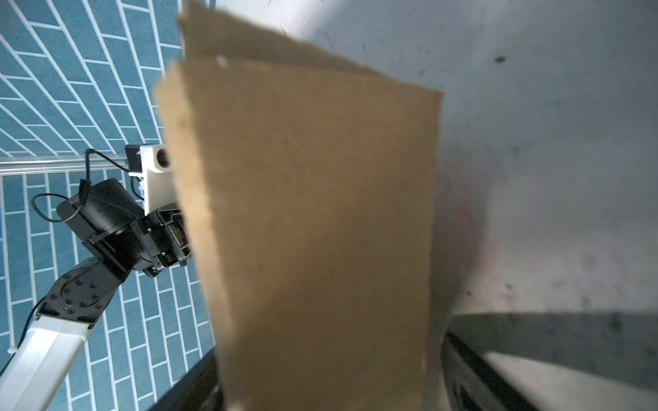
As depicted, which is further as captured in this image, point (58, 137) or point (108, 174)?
point (108, 174)

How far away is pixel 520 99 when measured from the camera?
6.6cm

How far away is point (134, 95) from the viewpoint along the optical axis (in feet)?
1.757

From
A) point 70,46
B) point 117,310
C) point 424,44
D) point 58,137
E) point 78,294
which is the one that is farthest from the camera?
point 117,310

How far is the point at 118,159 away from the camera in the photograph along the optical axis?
0.734m

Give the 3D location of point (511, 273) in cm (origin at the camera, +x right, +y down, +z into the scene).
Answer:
(5.7, 1.7, 7.4)

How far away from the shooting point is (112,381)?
24.66 inches

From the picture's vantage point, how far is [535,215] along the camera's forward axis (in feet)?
0.220

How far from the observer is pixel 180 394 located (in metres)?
0.066

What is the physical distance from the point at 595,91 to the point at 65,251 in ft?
3.292

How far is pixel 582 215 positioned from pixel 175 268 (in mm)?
914

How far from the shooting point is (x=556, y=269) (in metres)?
0.065

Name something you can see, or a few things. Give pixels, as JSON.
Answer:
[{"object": "box", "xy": [313, 195]}]

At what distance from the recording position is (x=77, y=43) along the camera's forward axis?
403 mm

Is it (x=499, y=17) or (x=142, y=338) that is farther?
(x=142, y=338)

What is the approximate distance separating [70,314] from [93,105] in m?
0.472

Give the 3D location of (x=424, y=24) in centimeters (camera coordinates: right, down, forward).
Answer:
(3.3, -6.6, 8.6)
